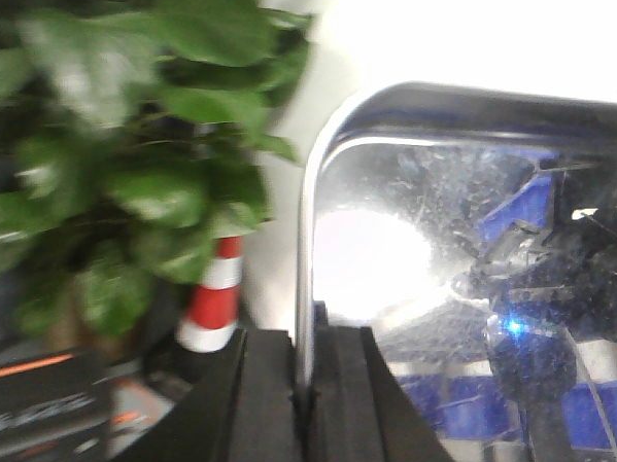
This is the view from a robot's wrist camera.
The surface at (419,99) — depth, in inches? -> It's about 6.5 in away.
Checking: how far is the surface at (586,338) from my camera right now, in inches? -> The surface at (586,338) sits about 8.5 in away.
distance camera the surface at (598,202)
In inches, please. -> About 8.7 in.
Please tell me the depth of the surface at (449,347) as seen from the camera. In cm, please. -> Maybe 20.5 cm.
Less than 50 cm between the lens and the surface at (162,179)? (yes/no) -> no
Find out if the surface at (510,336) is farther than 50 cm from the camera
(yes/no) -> no
